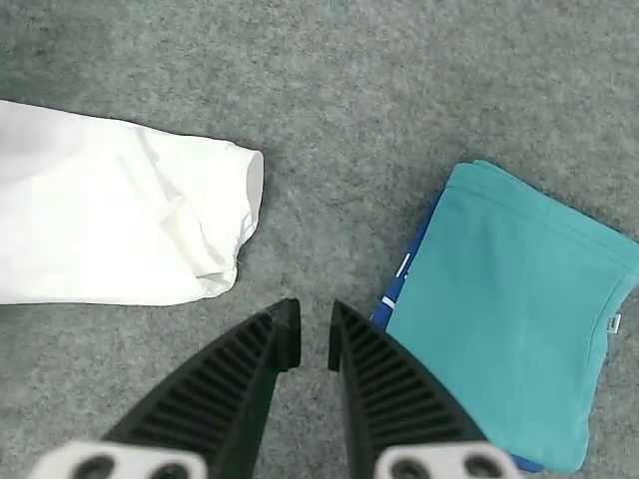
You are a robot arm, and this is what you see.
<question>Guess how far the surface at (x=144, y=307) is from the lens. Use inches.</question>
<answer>About 11.7 inches.</answer>
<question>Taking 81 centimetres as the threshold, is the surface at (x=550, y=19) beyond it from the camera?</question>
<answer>No.</answer>
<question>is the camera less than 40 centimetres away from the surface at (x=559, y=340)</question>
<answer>Yes.</answer>
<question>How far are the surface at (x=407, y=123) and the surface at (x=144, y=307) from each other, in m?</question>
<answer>approx 0.227 metres</answer>
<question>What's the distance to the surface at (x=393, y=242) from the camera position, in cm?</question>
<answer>32.8 centimetres from the camera.</answer>
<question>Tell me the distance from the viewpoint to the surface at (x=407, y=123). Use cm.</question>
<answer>33.8 centimetres from the camera.</answer>
